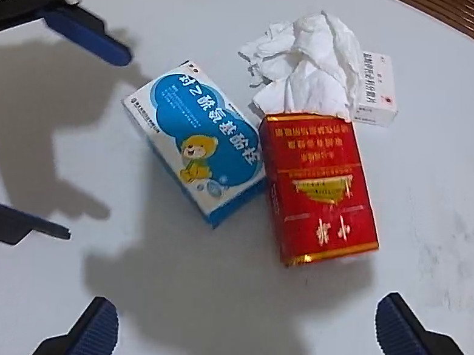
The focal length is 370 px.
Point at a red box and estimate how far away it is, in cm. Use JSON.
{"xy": [315, 175], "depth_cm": 21.1}
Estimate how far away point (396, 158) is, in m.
0.26
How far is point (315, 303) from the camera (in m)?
0.22
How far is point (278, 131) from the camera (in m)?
0.21
